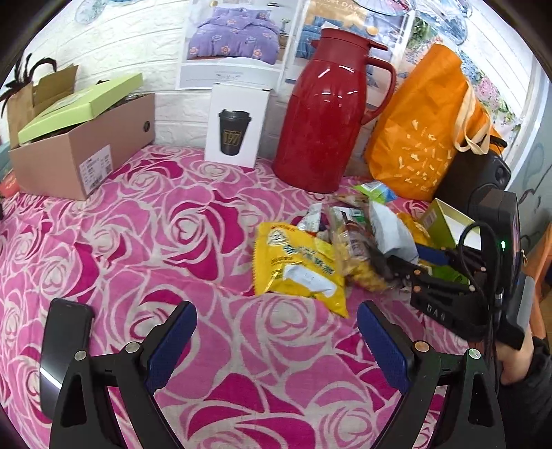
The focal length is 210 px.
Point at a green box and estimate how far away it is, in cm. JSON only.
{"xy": [445, 223], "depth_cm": 27.3}
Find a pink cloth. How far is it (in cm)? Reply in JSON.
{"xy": [273, 371], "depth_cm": 15.9}
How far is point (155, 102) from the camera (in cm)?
33.9
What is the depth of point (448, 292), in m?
0.140
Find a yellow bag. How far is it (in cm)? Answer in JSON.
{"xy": [292, 262], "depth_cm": 18.3}
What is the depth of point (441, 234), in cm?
28.1
